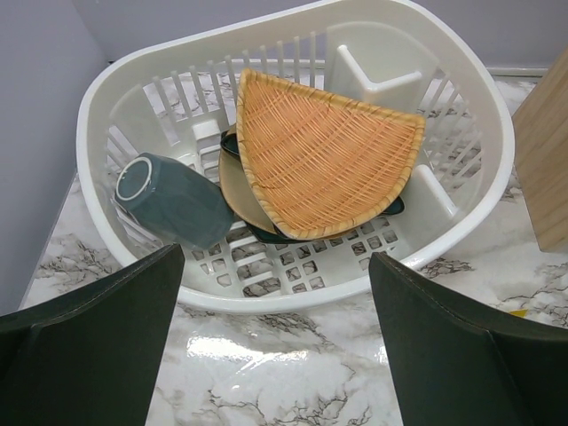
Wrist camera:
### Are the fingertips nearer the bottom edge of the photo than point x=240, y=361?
No.

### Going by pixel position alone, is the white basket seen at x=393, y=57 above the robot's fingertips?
Yes.

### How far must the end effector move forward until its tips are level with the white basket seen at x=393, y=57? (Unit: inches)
It's 14.0 in.

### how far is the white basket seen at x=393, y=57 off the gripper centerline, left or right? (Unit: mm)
From here, 143 mm to the right.

